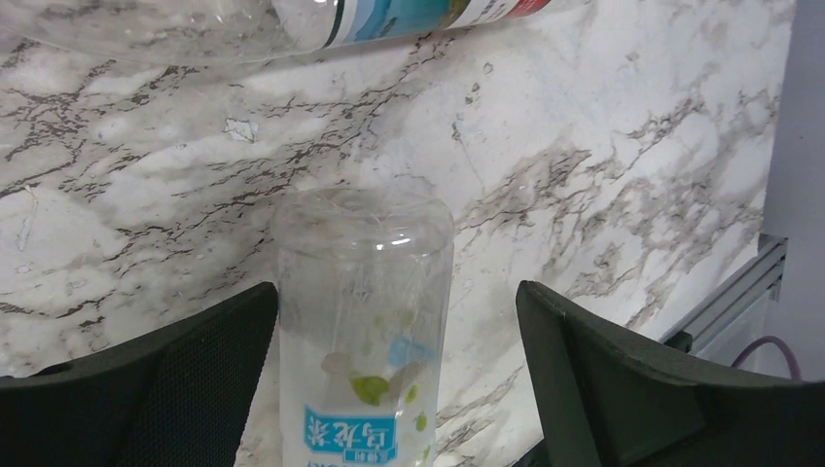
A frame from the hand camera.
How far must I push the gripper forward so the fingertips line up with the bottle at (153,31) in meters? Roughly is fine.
0.05m.
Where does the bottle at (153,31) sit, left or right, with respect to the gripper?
The bottle at (153,31)? left.
